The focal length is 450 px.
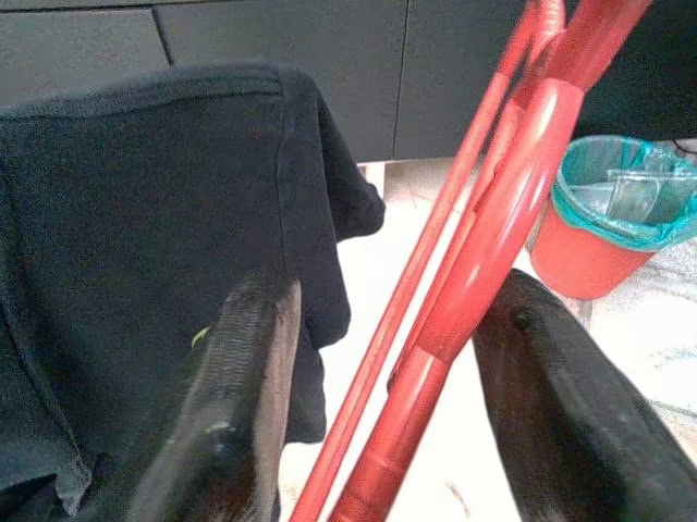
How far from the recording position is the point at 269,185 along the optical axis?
21.5 cm

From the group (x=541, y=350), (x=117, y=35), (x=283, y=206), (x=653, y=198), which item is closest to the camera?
(x=541, y=350)

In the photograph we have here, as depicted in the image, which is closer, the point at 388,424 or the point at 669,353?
the point at 388,424

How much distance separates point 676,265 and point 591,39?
115.8cm

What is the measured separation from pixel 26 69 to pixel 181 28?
242 mm

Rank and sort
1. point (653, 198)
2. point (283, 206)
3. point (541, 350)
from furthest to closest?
point (653, 198), point (283, 206), point (541, 350)

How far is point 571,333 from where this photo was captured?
0.07m

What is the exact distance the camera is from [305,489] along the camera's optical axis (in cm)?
14.4

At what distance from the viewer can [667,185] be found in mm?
808

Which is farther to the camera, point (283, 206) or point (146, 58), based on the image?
point (146, 58)

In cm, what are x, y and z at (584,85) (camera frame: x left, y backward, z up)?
(-3.9, -7.5, 3.0)

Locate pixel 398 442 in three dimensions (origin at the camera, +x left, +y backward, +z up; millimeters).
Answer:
(-7, -73, -30)

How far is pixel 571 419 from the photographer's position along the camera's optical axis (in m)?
0.06

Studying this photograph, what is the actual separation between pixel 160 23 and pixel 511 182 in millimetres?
706

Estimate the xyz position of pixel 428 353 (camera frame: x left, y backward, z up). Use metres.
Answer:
(-0.012, -0.073, -0.015)

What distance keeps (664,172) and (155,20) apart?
913mm

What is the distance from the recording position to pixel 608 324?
91.0 cm

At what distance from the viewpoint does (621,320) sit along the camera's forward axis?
91.6 centimetres

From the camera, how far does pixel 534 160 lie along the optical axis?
0.240ft

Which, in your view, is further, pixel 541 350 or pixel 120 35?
pixel 120 35

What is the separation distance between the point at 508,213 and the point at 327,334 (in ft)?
0.91

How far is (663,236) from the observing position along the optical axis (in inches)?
28.36

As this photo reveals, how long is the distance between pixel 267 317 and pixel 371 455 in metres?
0.03
